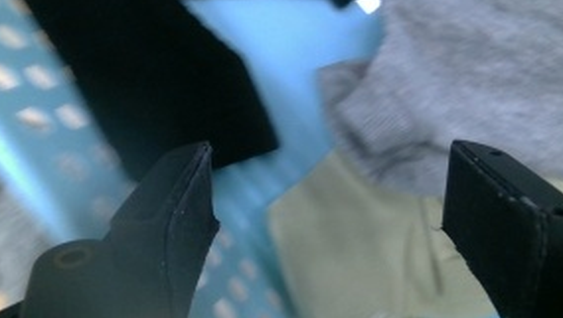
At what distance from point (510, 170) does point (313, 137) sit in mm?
96

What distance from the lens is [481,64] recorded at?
0.437 ft

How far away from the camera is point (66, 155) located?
0.114 metres

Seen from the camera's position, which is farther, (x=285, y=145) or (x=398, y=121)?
(x=285, y=145)

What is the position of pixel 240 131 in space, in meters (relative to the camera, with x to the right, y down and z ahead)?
(-0.016, -0.011, 0.167)

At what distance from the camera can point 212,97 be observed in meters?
0.164

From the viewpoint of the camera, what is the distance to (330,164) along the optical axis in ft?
0.560

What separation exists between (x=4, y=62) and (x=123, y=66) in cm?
4.2

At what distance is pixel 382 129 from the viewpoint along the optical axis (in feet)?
0.407

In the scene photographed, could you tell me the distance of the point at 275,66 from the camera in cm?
16.9

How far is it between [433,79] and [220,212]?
0.314 feet

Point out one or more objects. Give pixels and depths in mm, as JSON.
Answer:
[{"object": "grey sock", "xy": [506, 58], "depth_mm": 132}, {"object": "pale yellow cloth", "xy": [366, 255], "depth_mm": 169}]

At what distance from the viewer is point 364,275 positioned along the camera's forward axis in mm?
165

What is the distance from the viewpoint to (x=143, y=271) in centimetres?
6.9

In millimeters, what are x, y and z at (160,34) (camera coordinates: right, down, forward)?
(-45, -46, 159)

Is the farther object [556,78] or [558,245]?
[556,78]

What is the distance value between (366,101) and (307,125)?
0.051 m

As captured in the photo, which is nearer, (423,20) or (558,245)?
(558,245)
